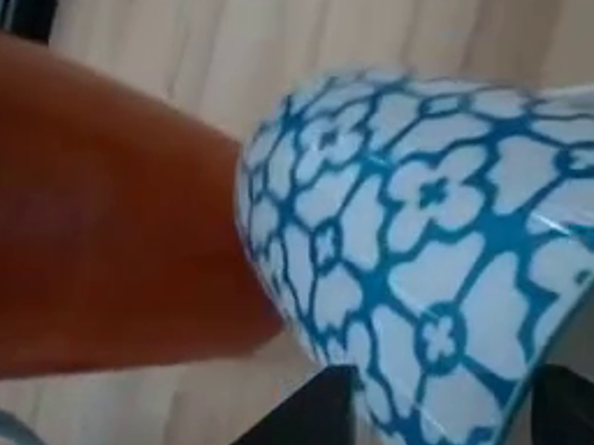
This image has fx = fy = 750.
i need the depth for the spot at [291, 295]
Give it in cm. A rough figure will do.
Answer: 15 cm
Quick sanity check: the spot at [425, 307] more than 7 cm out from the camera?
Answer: yes
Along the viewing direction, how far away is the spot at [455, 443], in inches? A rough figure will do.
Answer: 4 in
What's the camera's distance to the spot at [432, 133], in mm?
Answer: 135 mm
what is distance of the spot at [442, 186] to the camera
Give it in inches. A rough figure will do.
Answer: 5 in
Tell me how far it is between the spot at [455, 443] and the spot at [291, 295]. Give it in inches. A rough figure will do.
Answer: 2 in
